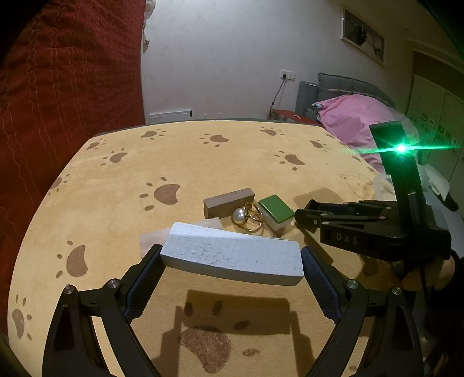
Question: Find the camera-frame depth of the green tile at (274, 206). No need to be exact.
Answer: About 0.21m

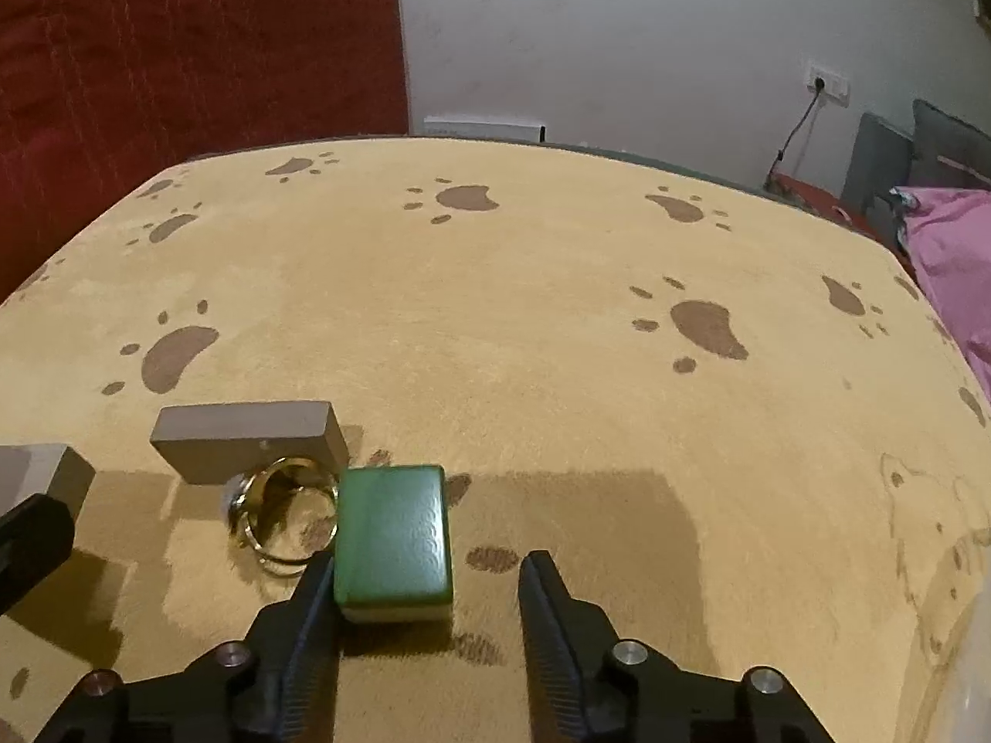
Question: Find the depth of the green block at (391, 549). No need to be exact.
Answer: About 0.11m

